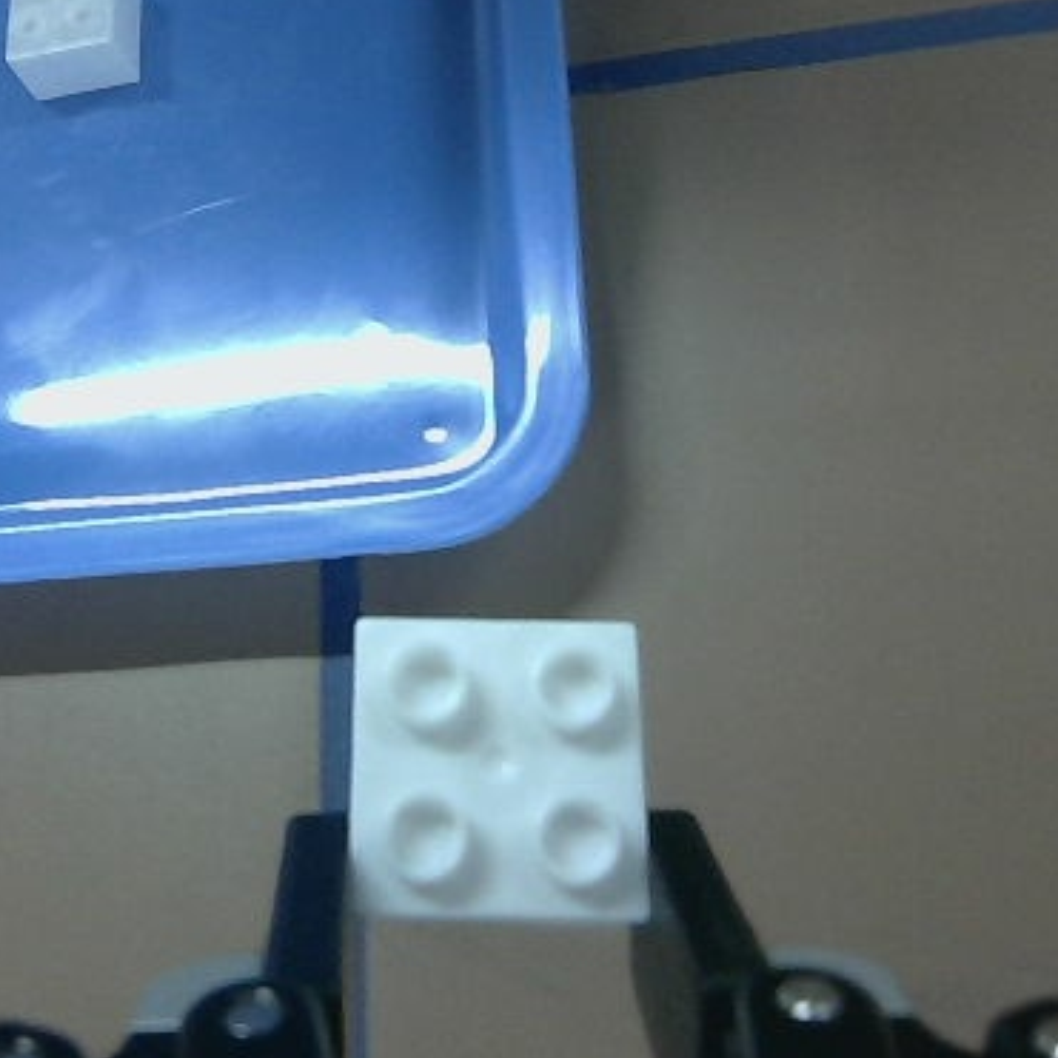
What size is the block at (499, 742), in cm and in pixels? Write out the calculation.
Actual span ≈ 3.1 cm
Endpoints: (499, 623), (499, 919)
Apparent span = 919 − 623 = 296 px
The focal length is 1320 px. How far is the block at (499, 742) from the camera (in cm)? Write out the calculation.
Depth = focal length × actual span ÷ apparent span = 1320 × 3.1 ÷ 296 = 13.8 cm
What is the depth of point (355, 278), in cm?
33.6
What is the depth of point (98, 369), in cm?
34.5
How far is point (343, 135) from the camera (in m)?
0.35
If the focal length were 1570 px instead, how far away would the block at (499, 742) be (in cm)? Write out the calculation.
Depth = focal length × actual span ÷ apparent span = 1570 × 3.1 ÷ 296 = 16.4 cm
